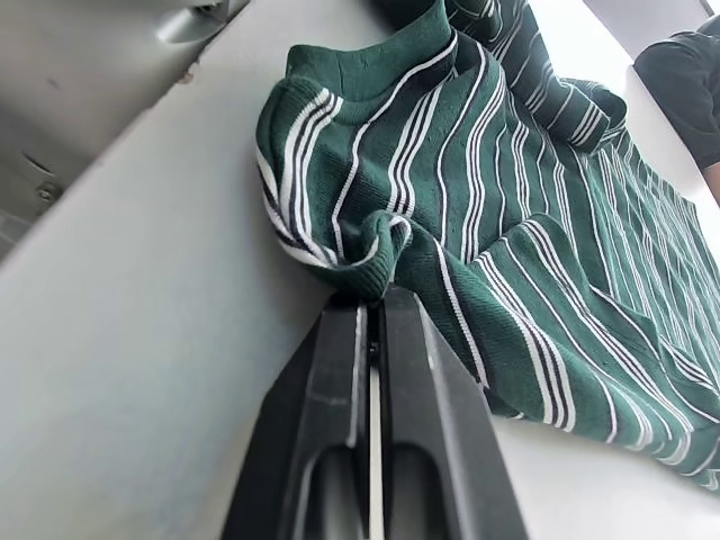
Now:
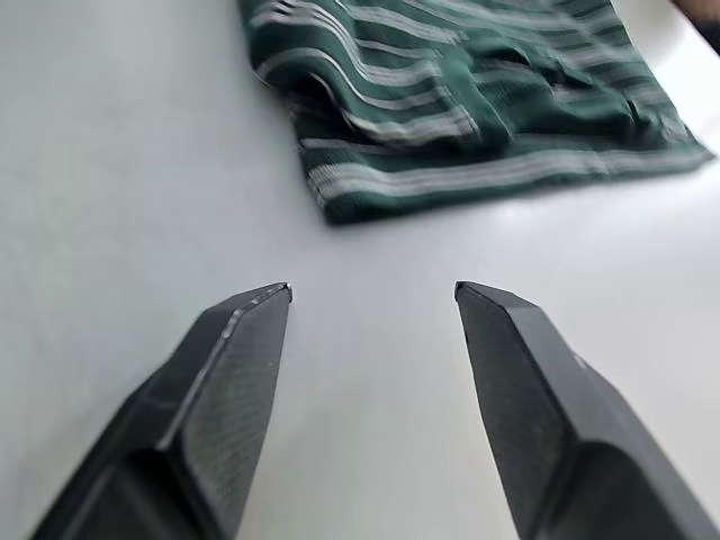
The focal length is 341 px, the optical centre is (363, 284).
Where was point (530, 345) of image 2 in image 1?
on the gripper
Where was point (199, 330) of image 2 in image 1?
on the gripper
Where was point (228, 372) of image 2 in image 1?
on the gripper
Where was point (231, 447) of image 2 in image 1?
on the gripper
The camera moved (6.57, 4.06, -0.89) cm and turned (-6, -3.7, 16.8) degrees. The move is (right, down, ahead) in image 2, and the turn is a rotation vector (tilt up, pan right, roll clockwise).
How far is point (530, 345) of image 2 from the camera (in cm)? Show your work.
Match in image 1: it moves with the camera, so can't triangulate
Depth by eye ~ 6.3 cm
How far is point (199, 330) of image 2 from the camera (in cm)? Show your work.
Match in image 1: it moves with the camera, so can't triangulate
Depth by eye ~ 6.7 cm
